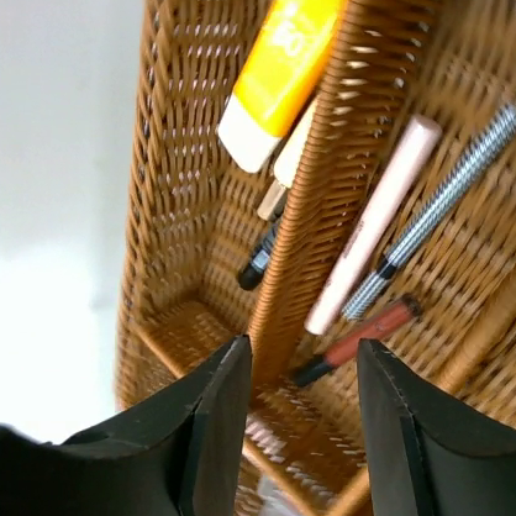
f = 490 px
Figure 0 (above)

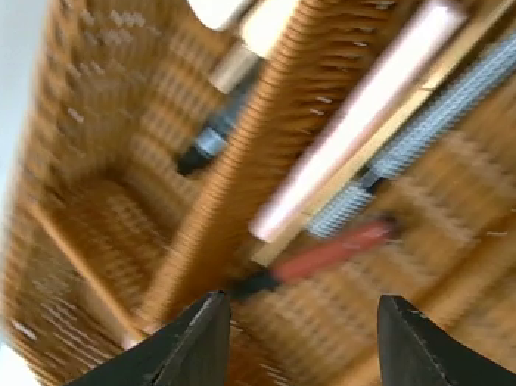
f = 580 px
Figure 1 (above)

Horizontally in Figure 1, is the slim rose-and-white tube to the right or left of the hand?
right
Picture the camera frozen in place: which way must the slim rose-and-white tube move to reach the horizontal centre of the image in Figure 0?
left
